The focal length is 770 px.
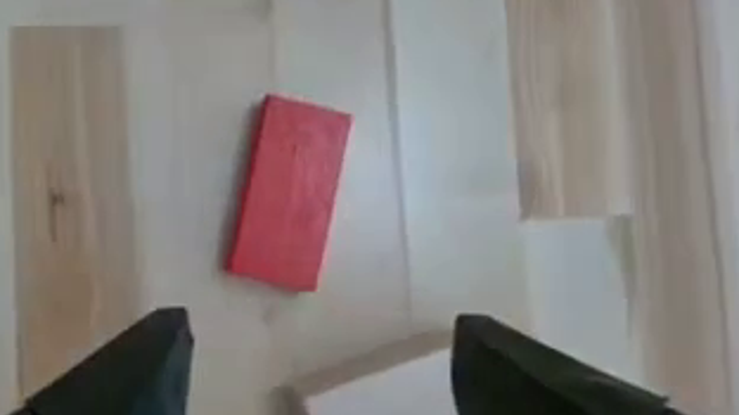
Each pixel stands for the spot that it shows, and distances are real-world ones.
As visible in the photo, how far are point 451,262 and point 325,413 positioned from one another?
7.7 cm

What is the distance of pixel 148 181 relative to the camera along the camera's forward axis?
0.251m

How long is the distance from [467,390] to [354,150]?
17.7 cm

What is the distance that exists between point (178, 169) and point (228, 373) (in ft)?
0.232

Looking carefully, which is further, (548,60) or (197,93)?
(548,60)

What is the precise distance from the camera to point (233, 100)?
0.262 m

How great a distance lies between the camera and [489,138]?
288 millimetres

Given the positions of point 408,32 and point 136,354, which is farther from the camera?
point 408,32

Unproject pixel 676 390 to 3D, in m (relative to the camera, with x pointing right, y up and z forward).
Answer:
(0.111, -0.067, 0.299)

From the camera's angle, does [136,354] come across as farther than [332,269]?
No

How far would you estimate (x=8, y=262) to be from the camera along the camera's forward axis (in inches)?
9.28

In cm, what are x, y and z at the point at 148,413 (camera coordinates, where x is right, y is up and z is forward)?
(-2.3, -2.1, 7.7)

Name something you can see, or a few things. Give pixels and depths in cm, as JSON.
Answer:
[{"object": "red bar", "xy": [290, 188], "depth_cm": 25.2}]

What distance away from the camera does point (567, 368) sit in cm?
9.0

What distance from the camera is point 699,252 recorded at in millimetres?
308

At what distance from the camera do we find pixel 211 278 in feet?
0.834

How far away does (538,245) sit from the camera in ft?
0.949

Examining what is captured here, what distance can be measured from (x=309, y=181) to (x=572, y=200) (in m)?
0.102
